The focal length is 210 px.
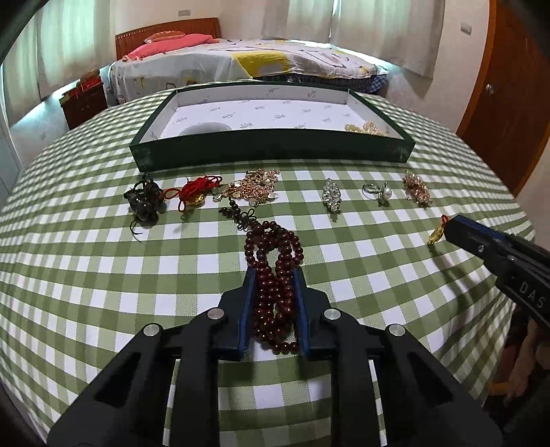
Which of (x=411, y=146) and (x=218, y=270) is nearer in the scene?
(x=218, y=270)

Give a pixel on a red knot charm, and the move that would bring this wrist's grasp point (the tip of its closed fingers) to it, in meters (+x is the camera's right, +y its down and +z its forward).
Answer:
(196, 191), offset (-0.063, -0.059, 0.031)

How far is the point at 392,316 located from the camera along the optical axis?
114 mm

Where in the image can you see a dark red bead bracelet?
(273, 254)

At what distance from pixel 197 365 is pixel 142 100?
1.737 ft

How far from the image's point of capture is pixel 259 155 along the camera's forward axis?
0.206 meters

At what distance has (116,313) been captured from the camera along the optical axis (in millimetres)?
101

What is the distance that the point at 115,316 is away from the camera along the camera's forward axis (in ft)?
0.328

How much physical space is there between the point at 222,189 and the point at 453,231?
7.73 inches

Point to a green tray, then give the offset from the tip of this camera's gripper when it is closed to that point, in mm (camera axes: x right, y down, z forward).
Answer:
(272, 150), offset (-3, -106, 73)

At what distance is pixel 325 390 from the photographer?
0.086 m

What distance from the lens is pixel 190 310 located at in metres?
0.112

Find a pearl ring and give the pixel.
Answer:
(377,194)

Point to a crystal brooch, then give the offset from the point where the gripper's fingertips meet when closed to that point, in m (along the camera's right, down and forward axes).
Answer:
[331, 199], offset (0.047, -0.053, 0.042)

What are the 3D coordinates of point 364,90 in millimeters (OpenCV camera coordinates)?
(598, -879, 1127)

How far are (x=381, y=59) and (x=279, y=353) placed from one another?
72.56 inches

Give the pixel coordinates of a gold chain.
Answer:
[249,189]

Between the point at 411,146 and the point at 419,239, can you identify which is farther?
the point at 411,146

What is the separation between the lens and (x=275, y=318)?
0.106 meters

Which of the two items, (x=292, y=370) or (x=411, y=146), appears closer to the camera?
(x=292, y=370)

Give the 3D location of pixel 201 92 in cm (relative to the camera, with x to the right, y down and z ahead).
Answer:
(-13.1, -22.9, 30.9)

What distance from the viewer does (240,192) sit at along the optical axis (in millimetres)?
176

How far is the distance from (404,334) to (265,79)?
0.708 m
